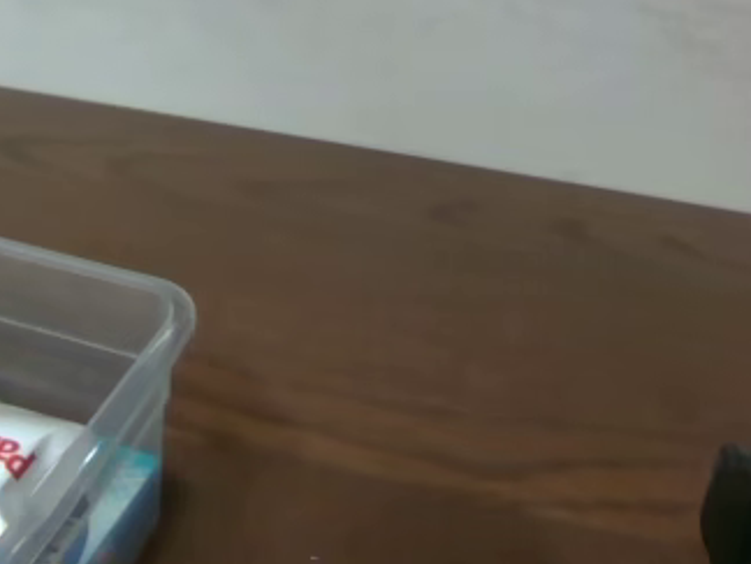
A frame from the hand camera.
Say how far the tool tip is from the container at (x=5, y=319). A rough figure will do.
233 mm
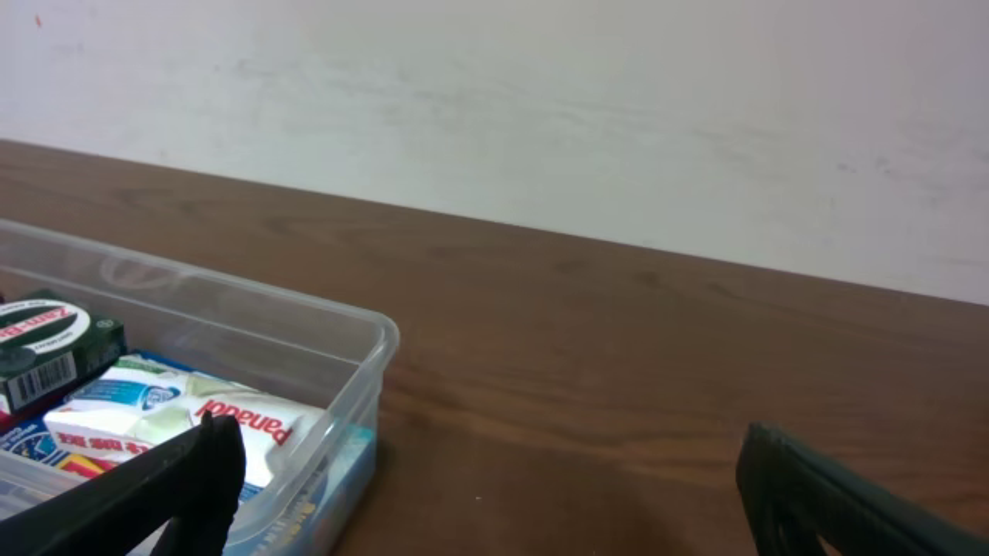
Say how far the tool tip is from the small green Zam-Buk box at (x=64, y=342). A rough figure will do.
291 mm
